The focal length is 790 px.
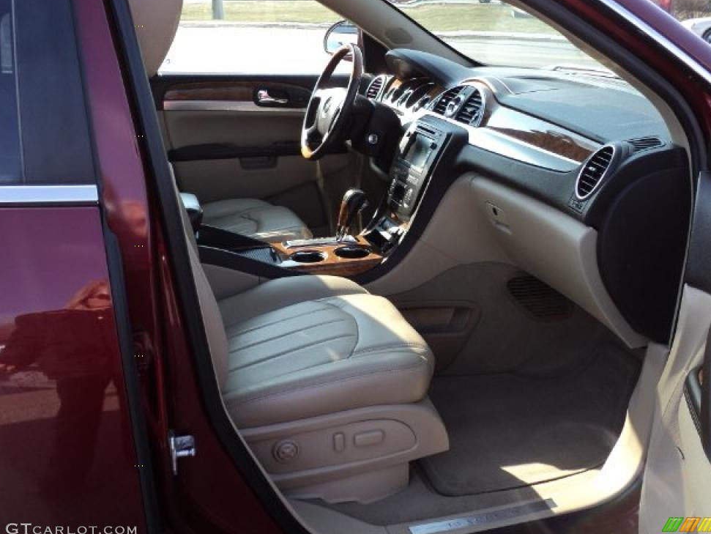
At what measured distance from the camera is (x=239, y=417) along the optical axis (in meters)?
1.68

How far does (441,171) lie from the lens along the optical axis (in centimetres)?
259

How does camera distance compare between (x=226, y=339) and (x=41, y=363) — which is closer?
(x=41, y=363)

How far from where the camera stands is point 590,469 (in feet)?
6.93

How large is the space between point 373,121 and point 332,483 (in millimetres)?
1590

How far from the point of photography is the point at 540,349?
8.69ft

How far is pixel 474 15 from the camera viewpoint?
115 inches

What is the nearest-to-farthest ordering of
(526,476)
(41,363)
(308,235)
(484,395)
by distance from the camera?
(41,363) → (526,476) → (484,395) → (308,235)

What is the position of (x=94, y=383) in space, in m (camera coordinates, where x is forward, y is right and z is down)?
(1.20, -0.40, 0.18)

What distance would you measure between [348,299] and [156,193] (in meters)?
0.99

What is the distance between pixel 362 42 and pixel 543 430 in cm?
191

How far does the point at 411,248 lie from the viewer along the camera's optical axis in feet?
8.64

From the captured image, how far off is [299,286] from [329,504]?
2.32 ft

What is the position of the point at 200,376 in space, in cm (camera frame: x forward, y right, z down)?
(141, -28, 20)

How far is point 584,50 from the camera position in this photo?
1601mm

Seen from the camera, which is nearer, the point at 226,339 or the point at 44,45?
the point at 44,45

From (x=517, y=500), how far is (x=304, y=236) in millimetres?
1516

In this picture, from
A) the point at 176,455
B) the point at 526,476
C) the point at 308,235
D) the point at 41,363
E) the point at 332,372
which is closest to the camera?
the point at 41,363

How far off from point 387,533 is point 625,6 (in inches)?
47.1

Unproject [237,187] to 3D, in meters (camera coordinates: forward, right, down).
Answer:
(3.79, -0.57, -0.38)

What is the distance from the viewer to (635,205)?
70.2 inches

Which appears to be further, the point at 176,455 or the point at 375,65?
the point at 375,65

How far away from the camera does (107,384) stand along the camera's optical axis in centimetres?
121
